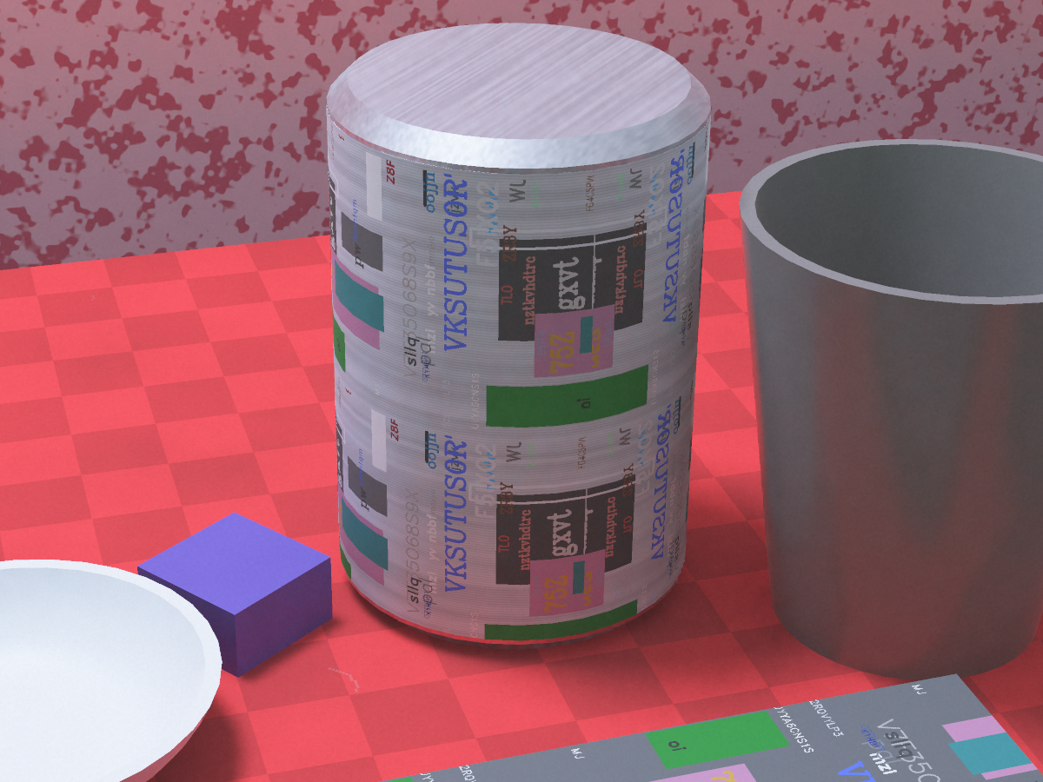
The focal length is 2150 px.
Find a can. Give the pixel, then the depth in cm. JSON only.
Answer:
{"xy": [515, 327], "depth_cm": 39.6}

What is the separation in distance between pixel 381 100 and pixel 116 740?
0.129m

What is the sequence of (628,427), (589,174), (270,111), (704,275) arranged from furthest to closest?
(270,111), (704,275), (628,427), (589,174)

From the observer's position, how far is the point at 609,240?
1.288ft

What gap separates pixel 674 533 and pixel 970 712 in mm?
88

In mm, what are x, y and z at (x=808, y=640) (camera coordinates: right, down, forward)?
(58, 51, 435)

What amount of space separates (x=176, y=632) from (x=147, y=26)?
29.8cm

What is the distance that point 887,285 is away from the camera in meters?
0.453

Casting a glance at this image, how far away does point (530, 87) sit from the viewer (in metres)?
0.407

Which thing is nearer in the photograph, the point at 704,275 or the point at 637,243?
the point at 637,243

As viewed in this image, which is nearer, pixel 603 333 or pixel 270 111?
pixel 603 333

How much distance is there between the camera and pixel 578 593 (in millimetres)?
426

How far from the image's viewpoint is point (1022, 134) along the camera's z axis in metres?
0.771

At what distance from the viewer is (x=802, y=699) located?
1.381 ft

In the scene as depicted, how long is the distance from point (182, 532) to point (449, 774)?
0.138 metres

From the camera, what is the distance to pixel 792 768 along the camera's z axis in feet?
1.169

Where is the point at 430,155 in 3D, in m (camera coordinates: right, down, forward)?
(-0.016, -0.042, 0.385)

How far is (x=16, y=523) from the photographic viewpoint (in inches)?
18.70
